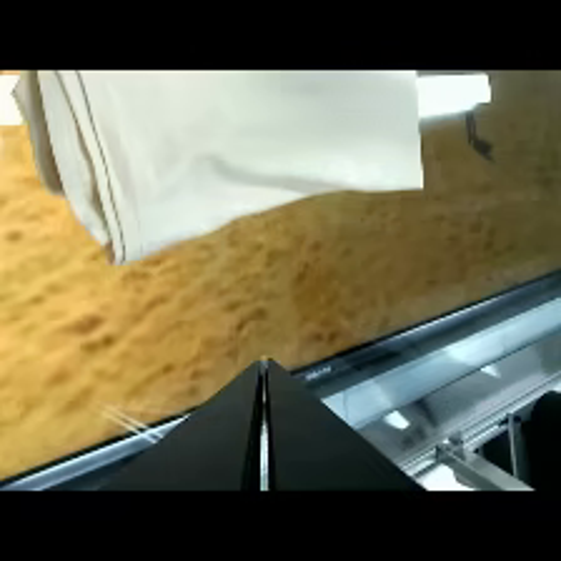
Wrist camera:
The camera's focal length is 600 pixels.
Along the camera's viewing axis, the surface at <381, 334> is 59.9 cm out.
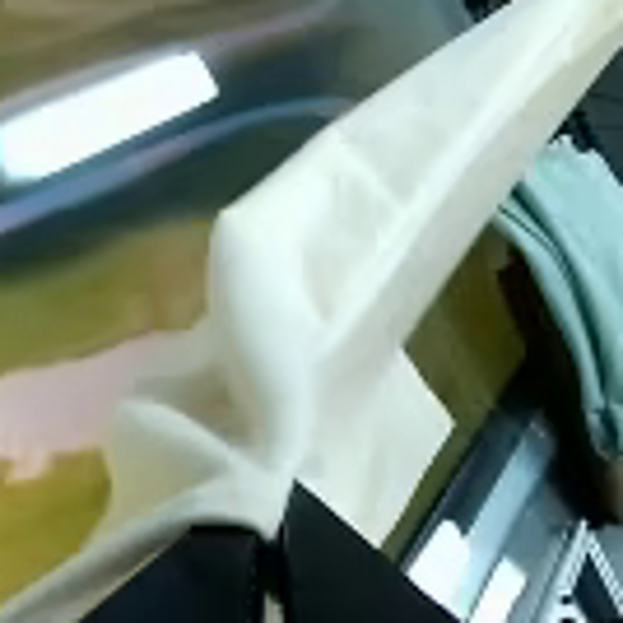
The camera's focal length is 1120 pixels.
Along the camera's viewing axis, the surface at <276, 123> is 83.9 cm out.
